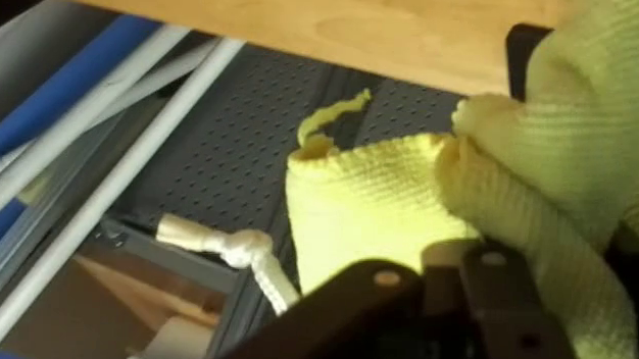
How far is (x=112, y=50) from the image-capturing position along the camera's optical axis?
138.8 centimetres

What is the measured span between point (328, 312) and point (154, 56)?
3.232 feet

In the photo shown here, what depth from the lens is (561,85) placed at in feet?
0.47

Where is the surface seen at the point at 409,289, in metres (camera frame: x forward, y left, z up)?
(0.118, -0.014, -0.017)

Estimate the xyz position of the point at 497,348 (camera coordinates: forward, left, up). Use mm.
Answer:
(96, -23, -22)

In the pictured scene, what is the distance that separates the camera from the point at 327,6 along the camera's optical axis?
49.2cm

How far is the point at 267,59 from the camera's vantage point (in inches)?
50.90

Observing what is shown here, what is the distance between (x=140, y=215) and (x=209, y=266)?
0.495 feet

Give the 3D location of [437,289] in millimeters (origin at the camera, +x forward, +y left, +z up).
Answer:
(127, -20, -18)

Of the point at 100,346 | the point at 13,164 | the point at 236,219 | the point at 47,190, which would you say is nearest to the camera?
the point at 13,164

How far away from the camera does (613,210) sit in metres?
0.14

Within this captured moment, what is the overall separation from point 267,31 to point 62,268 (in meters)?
0.90

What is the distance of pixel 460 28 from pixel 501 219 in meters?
0.32

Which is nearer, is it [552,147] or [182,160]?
[552,147]

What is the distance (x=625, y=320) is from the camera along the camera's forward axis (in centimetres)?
12.5

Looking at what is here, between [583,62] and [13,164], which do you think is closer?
[583,62]

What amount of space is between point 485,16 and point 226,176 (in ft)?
2.72

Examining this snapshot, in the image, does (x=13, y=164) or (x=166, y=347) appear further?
(x=166, y=347)

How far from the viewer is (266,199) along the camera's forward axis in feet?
3.83

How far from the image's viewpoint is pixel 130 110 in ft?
4.10

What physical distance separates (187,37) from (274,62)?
0.17 m

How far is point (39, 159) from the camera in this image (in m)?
1.05

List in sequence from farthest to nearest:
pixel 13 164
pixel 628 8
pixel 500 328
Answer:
pixel 13 164
pixel 628 8
pixel 500 328
